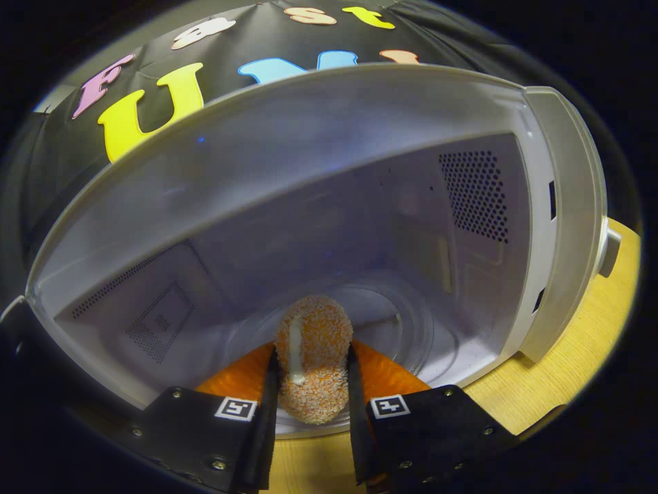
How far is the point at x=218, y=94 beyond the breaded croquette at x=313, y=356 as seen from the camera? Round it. 23 centimetres
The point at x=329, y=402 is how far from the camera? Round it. 10 centimetres
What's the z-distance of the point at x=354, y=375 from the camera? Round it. 9 centimetres
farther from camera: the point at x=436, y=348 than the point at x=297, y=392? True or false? True
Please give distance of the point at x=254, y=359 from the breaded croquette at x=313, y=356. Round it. 3 centimetres
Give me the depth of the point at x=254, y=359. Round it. 10 centimetres
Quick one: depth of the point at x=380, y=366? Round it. 10 centimetres
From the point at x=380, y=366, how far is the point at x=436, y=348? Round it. 9 centimetres
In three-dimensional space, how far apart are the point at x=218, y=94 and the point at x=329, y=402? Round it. 62 centimetres
